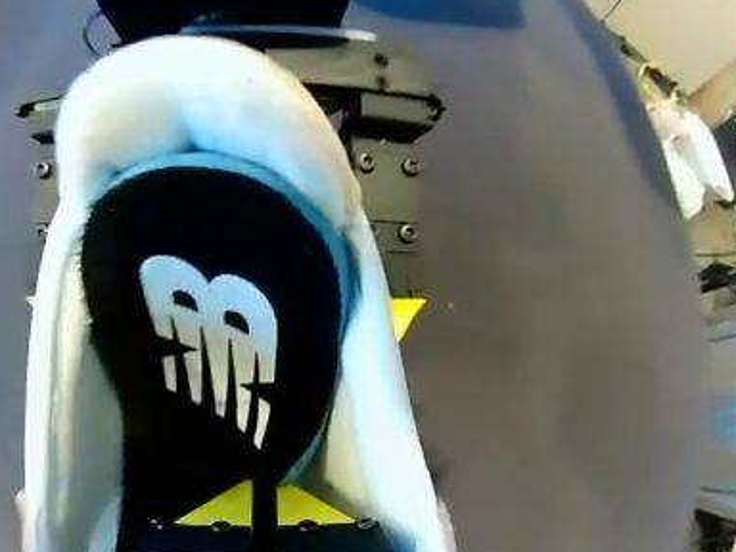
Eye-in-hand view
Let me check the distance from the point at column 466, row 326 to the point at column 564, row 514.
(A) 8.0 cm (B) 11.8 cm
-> B
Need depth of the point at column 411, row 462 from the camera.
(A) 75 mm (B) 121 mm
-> A
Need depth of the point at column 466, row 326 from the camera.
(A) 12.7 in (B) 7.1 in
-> B
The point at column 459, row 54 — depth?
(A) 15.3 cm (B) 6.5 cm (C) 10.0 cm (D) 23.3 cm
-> D
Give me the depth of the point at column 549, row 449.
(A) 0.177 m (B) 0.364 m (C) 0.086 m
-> A
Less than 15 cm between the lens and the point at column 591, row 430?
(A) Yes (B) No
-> B
